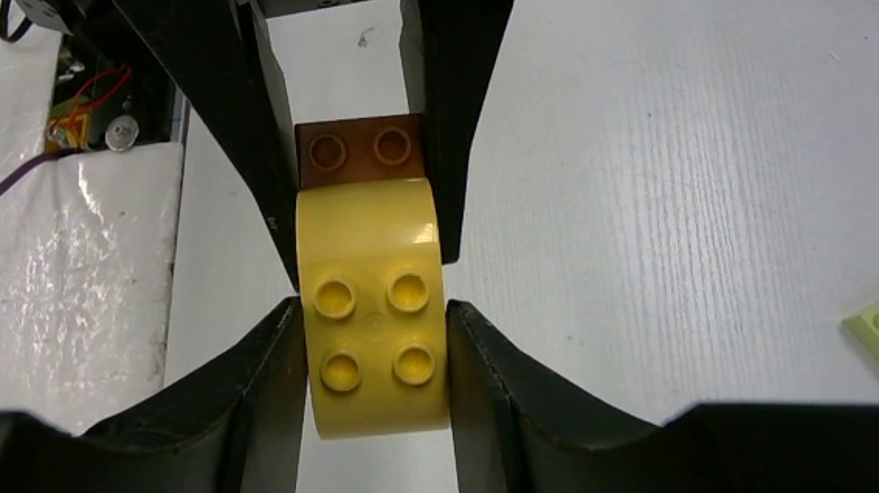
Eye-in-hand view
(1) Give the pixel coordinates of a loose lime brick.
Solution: 865,327
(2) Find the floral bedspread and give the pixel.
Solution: Not in frame.
